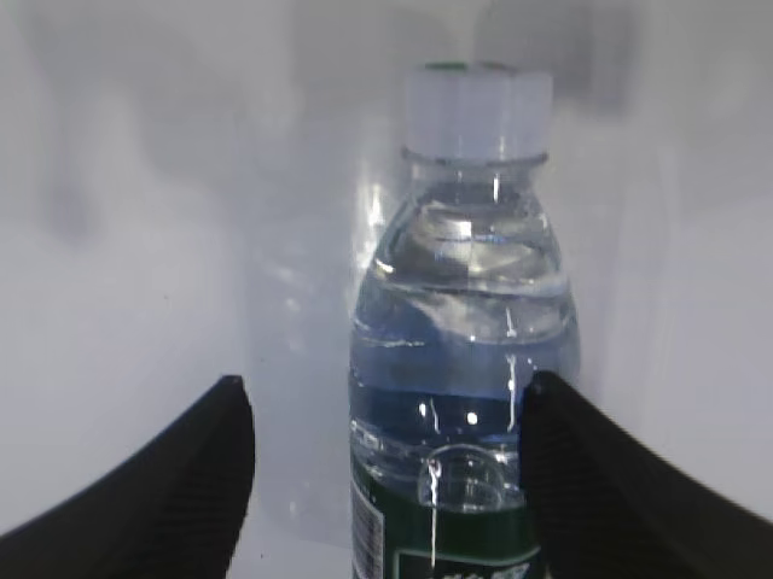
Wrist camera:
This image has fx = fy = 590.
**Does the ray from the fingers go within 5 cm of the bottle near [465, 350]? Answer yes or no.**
Yes.

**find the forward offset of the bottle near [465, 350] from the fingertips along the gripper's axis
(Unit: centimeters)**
Approximately 2.1 cm.

